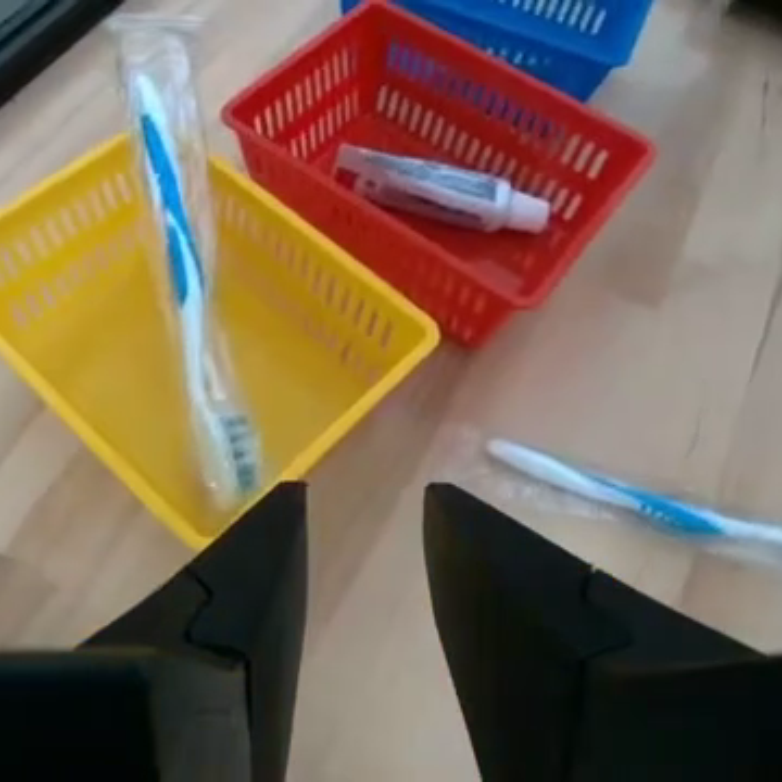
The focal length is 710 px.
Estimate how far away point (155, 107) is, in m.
0.247
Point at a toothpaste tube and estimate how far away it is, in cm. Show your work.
Position in the image: (439, 190)
Opposite edges: (338, 166), (548, 219)
Apparent span = √((548 − 338)² + (219 − 166)²) = 217 px
True span ≈ 10.1 cm
Depth = focal length × true span / apparent span = 710 × 10.1 / 217 = 33.0 cm
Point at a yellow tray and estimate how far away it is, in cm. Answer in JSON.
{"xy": [72, 270], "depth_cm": 29.2}
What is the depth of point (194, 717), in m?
0.045
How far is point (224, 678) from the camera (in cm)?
5.3
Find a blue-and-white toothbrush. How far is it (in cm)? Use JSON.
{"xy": [183, 261], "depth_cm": 24.4}
